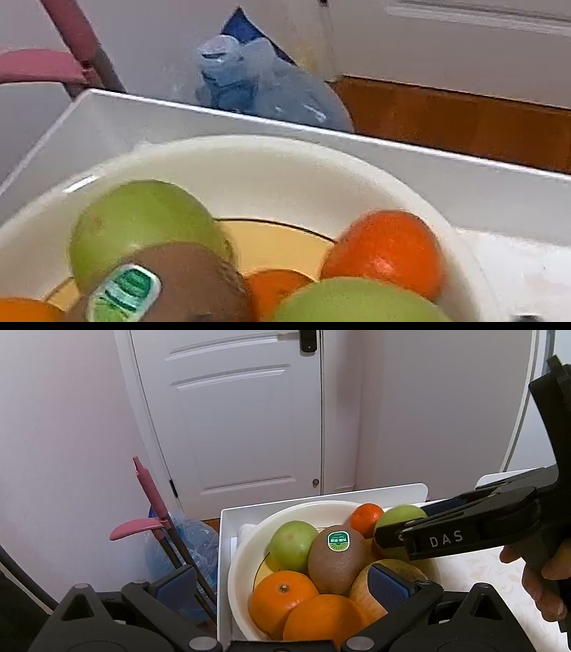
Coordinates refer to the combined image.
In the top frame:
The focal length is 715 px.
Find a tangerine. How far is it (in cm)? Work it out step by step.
Pixel: (388, 252)
Endpoints: (338, 240), (443, 260)
Size in the image = sqrt((443 - 338)^2 + (260 - 240)^2) = 107 px
Real size: about 3.1 cm
Depth = focal length * real size / size in the image = 715 * 3.1 / 107 = 20.7 cm
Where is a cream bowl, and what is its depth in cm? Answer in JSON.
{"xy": [473, 281], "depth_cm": 20.5}
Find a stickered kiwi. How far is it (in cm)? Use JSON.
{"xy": [158, 305], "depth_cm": 17.2}
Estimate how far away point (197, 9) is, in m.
1.114
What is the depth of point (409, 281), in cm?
19.4
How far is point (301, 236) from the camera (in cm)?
25.7
